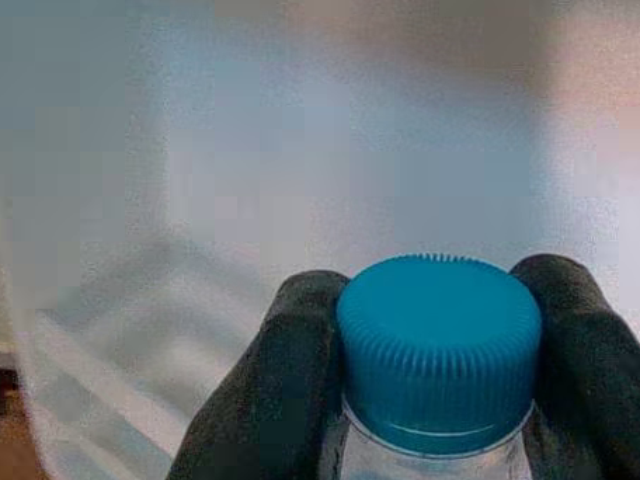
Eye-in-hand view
1.1 centimetres of clearance, enough for the blue cap? no
What is the distance between the camera and the blue cap? Round it. Don't use digits. seven centimetres
